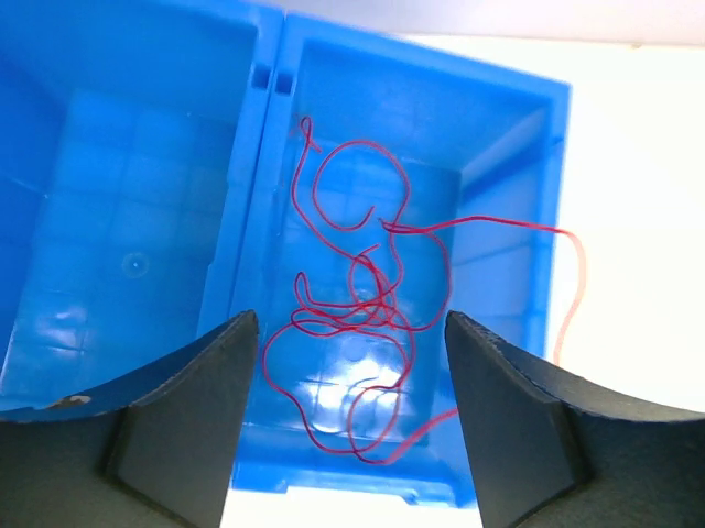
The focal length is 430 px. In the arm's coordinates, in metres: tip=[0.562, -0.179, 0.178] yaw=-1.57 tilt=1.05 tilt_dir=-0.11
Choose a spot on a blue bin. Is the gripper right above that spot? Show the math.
Blue bin: pixel (154, 165)
Going straight down, the gripper lands at: (311, 328)
Offset right in the picture ≈ -0.108 m
Offset up in the picture ≈ 0.108 m
Picture right, in the arm's axes = (cos(yaw), sin(yaw)) = (cos(-1.57), sin(-1.57)) = (0.001, -1.000)
Picture up, in the arm's axes = (-sin(yaw), cos(yaw)) = (1.000, 0.001)
Move = offset right × picture right + offset up × picture up = -0.108 × (0.001, -1.000) + 0.108 × (1.000, 0.001) = (0.108, 0.108) m
New position = tip + move = (0.562, -0.179) + (0.108, 0.108) = (0.670, -0.071) m
Length of the move = √(0.108² + 0.108²) = 0.153 m
Lined up (within 0.02 m)? 0.153 ≥ 0.02, so no
